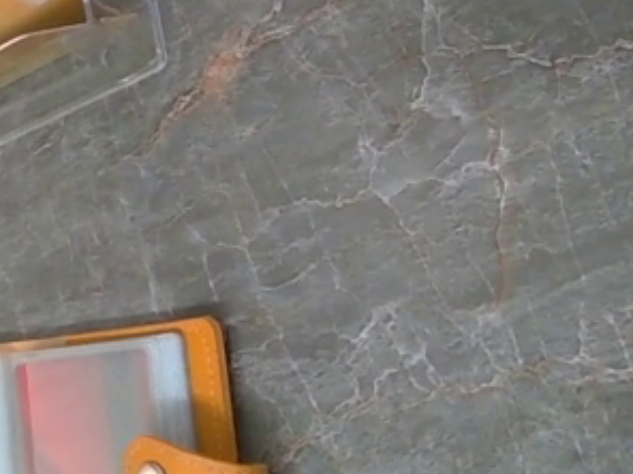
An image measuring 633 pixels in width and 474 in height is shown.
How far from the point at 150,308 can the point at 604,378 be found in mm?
127

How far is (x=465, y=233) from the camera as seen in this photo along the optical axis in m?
0.202

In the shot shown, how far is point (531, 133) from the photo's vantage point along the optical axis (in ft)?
0.641

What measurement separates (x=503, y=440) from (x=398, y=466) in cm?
2.7

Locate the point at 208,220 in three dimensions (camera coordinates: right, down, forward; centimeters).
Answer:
(-3.1, -0.5, 23.8)

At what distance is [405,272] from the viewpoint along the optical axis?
20.9cm

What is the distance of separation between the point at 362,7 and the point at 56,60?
0.364 ft

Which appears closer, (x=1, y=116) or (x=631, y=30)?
(x=631, y=30)

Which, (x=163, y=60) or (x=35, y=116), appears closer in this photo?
(x=163, y=60)

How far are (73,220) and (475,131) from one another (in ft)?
0.434

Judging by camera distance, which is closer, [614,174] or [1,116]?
[614,174]

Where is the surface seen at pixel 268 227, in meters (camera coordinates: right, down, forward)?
(-0.013, -0.003, 0.228)

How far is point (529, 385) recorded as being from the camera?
0.194 m

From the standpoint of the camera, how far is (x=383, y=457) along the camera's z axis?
0.690ft

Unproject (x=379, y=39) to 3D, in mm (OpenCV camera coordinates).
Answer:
(16, -51, 214)

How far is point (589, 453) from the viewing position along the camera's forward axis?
188 mm

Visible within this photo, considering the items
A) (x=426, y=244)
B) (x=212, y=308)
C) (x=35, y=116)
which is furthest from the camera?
(x=35, y=116)

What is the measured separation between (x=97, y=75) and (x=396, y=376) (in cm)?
13.4

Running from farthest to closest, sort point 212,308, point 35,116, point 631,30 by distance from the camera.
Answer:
point 35,116 > point 212,308 > point 631,30

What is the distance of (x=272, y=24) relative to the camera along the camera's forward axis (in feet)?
0.754

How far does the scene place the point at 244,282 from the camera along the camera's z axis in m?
0.231

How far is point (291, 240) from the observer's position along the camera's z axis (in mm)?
225

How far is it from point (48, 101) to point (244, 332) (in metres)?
0.107
